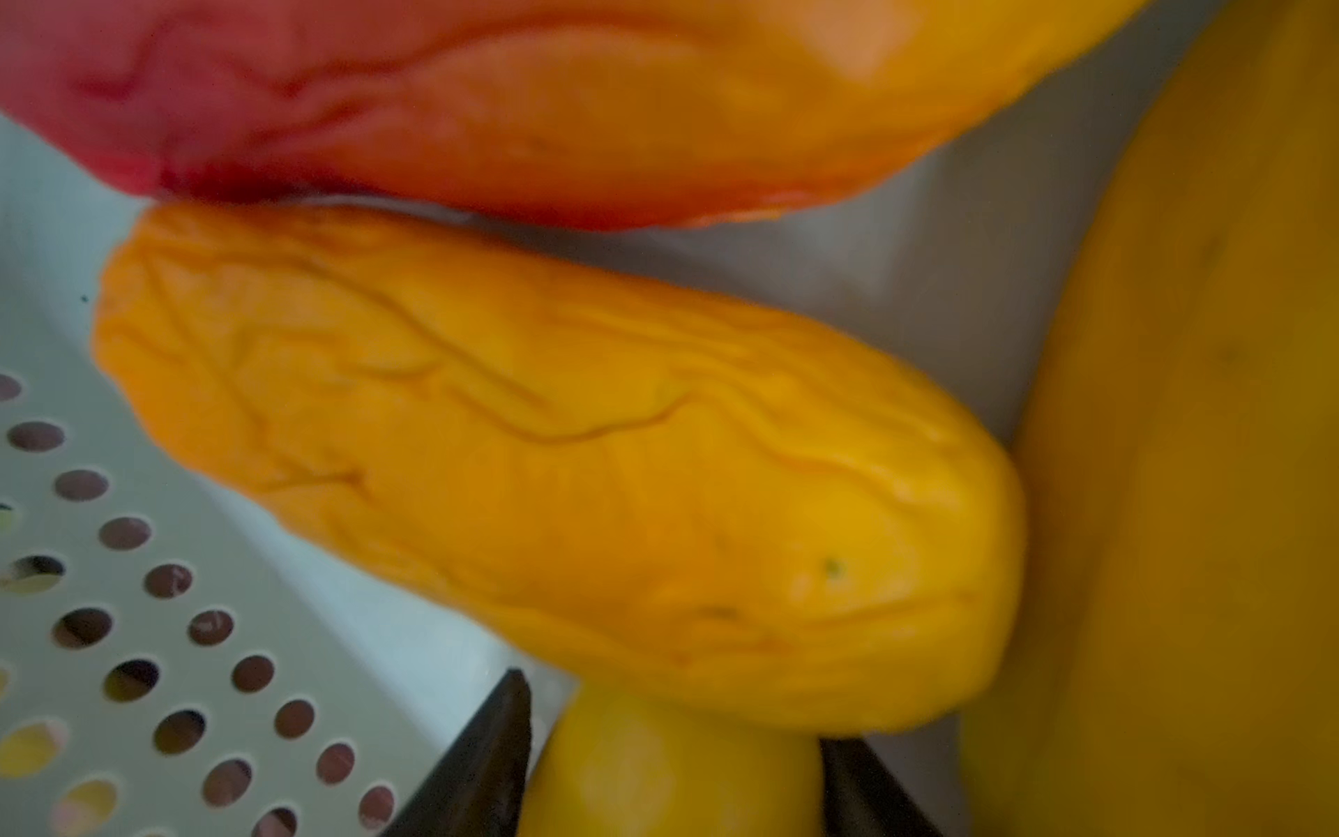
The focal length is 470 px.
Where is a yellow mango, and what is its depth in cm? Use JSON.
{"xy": [667, 768], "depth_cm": 6.1}
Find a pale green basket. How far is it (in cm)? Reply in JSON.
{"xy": [183, 580], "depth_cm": 11.4}
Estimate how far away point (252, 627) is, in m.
0.119
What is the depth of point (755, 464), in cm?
5.0
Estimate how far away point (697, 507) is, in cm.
5.0
